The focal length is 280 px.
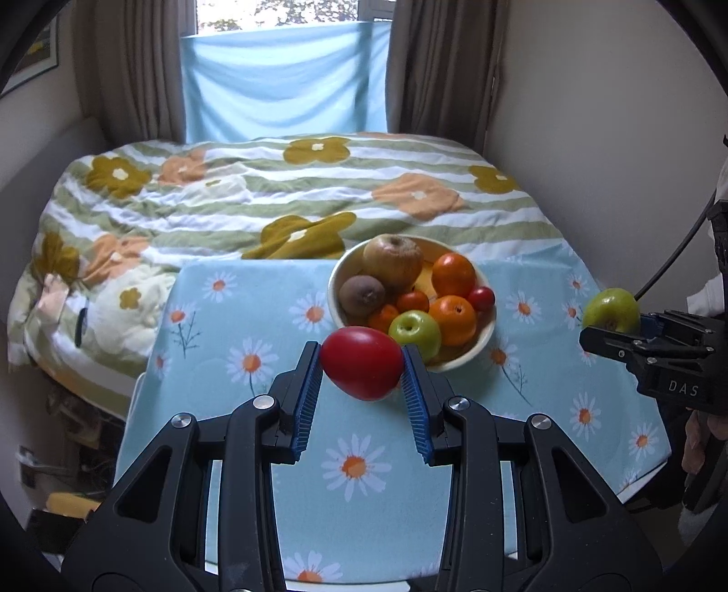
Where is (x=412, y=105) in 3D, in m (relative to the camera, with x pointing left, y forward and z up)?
(-0.264, 1.273, 0.915)

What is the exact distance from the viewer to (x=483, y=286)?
1.015 ft

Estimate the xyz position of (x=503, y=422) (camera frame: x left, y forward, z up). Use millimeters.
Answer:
(-45, 72, -46)

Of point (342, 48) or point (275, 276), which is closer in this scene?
point (275, 276)

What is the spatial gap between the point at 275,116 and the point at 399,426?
60.78 inches

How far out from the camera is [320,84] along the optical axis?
1.215 meters

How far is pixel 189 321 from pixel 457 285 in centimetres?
33.9

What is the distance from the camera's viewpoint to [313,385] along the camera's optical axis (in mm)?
97

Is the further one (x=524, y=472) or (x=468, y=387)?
(x=468, y=387)

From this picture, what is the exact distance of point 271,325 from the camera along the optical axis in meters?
0.319

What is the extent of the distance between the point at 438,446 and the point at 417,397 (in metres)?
0.021

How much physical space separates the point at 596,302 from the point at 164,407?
421 mm

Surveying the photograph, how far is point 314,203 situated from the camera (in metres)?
0.804

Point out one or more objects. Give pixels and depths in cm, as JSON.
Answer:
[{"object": "smooth red egg-shaped fruit", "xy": [361, 361], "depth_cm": 10.3}, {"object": "tabletop", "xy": [295, 493], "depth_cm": 19.5}, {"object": "bowl", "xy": [339, 313], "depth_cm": 29.8}, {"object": "bed", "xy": [227, 200], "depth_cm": 80.6}]

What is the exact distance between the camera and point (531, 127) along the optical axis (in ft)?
3.107

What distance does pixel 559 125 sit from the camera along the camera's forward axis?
2.562 ft

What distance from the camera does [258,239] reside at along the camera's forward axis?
0.705m
